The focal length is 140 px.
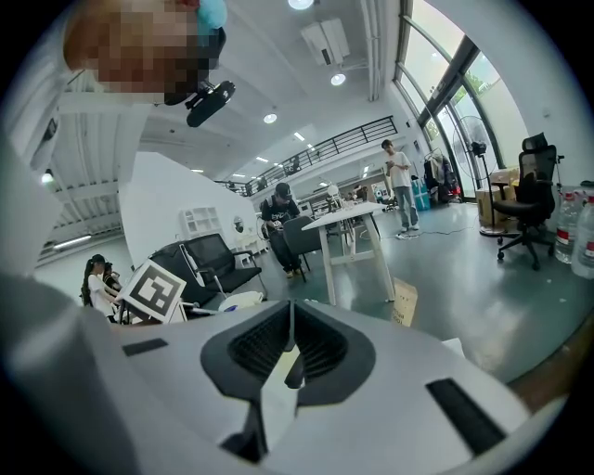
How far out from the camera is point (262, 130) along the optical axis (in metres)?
5.596

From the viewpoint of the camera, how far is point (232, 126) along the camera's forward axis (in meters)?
5.046

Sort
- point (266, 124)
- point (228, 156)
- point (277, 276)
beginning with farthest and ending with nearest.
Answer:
point (228, 156) > point (266, 124) > point (277, 276)

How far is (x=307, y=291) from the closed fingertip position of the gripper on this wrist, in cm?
151.9

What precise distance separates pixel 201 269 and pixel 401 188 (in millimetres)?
3118

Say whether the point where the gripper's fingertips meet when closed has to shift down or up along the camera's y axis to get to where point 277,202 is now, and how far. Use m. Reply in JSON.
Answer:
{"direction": "up", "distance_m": 0.456}

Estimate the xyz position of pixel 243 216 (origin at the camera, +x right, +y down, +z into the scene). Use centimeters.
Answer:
(-182.0, -56.1, 470.2)

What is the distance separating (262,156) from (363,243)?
695.6 cm

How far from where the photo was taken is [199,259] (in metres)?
1.304

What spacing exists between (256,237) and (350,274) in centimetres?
383.5

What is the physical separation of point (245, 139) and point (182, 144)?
295.4 centimetres

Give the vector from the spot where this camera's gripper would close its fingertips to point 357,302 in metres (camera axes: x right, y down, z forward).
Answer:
(0.525, 0.535, 0.939)

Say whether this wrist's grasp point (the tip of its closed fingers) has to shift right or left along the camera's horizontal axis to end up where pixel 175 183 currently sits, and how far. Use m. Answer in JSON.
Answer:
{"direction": "left", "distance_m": 2.983}

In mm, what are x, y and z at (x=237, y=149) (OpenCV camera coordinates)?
(-3023, -4274, 6311)

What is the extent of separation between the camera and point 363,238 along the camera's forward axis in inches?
107.50

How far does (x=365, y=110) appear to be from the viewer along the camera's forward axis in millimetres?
4201

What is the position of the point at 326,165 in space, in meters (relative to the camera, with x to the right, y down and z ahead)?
(1.213, -2.684, 5.227)

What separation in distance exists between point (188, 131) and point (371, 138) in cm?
743.2

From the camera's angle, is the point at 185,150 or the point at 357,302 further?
the point at 185,150

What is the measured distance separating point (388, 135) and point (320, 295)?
19.034 feet

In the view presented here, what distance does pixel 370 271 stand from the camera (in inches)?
57.58

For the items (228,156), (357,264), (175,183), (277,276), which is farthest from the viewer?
(228,156)

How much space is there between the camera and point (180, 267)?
66.40 inches

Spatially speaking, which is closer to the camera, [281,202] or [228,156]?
[281,202]

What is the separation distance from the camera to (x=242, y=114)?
15.217 feet

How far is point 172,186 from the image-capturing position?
265.5 centimetres

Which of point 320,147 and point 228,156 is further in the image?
point 228,156
